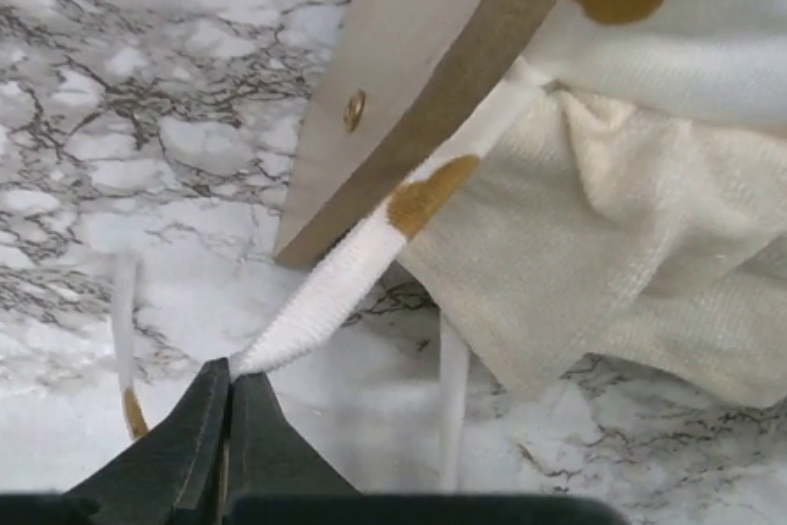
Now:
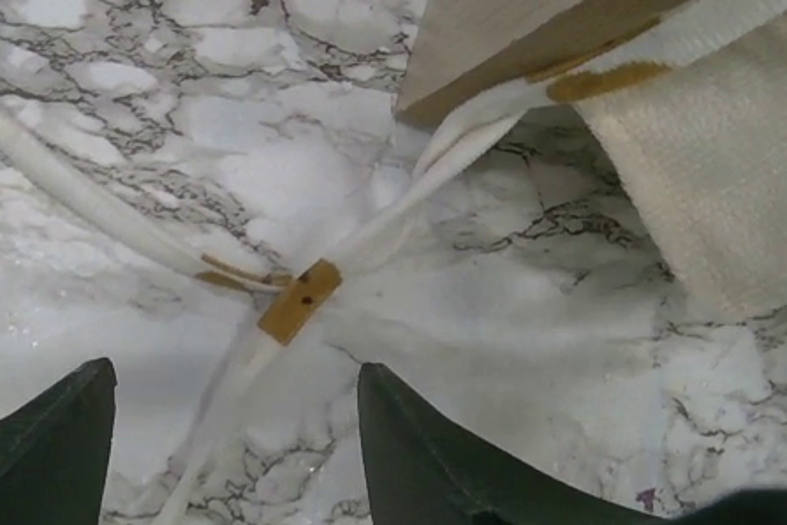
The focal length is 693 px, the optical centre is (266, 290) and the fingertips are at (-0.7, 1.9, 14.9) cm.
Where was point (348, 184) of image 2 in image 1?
[220, 277]
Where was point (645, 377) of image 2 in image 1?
[489, 426]
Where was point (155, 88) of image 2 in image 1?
[59, 208]
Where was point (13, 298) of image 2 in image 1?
out of view
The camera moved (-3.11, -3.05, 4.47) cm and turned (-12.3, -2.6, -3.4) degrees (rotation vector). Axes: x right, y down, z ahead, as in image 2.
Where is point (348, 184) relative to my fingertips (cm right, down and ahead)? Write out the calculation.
Match in image 1: (220, 277)
Lens distortion: small
With the camera's turn undone = (220, 277) rotated by (12.3, 2.6, 3.4) degrees = (256, 124)
Disparity in x = 256 - 348 = -92 px
Pixels from centre = 256 - 266 = -10 px
Depth = (focal length * move right - pixels from centre * move ahead) / disparity = (693 * (-3.11) - (-10) * 4.47) / (-92) = (-2155.23 - (-44.7)) / (-92) = -2110.53 / (-92) = 22.9 cm
Right of the camera = (x - centre x) * depth / focal length = (348 - 266) * 22.9 / 693 = 2.7 cm
Down from the camera = (y - centre y) * depth / focal length = (184 - 290) * 22.9 / 693 = -3.5 cm
Offset = (right, down, depth) - fingertips = (2.7, -3.5, 22.9) - (-0.7, 1.9, 14.9) = (3.4, -5.4, 8.0) cm
Is that point where the fingertips would close? no
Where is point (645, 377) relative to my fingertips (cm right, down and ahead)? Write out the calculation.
Match in image 1: (489, 426)
Lens distortion: small
With the camera's turn undone = (489, 426) rotated by (12.3, 2.6, 3.4) degrees = (515, 290)
Disparity in x = 515 - 645 = -130 px
Pixels from centre = 515 - 266 = 249 px
Depth = (focal length * move right - pixels from centre * move ahead) / disparity = (693 * (-3.11) - 249 * 4.47) / (-130) = (-2155.23 - 1113.03) / (-130) = -3268.26 / (-130) = 25.1 cm
Right of the camera = (x - centre x) * depth / focal length = (645 - 266) * 25.1 / 693 = 13.7 cm
Down from the camera = (y - centre y) * depth / focal length = (377 - 290) * 25.1 / 693 = 3.2 cm
Offset = (right, down, depth) - fingertips = (13.7, 3.2, 25.1) - (-0.7, 1.9, 14.9) = (14.4, 1.3, 10.2) cm
Is that point where the fingertips would close? no
